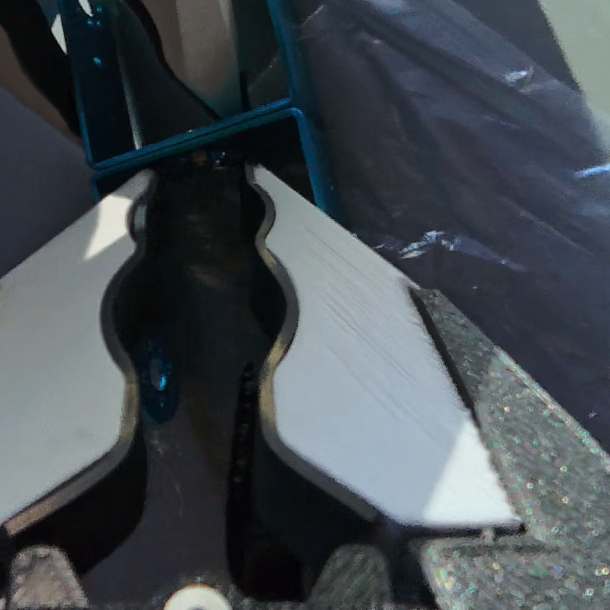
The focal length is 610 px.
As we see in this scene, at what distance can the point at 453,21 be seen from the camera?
5.75 inches

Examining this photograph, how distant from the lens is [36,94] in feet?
0.456

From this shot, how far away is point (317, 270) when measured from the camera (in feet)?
0.330

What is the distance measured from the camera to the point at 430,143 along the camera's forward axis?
14.9 centimetres

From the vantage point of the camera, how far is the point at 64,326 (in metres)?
0.084

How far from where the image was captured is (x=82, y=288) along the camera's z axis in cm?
9.1

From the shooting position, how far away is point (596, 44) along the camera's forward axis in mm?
139

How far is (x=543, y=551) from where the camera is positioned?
0.069 metres

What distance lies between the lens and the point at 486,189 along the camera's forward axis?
0.481 feet
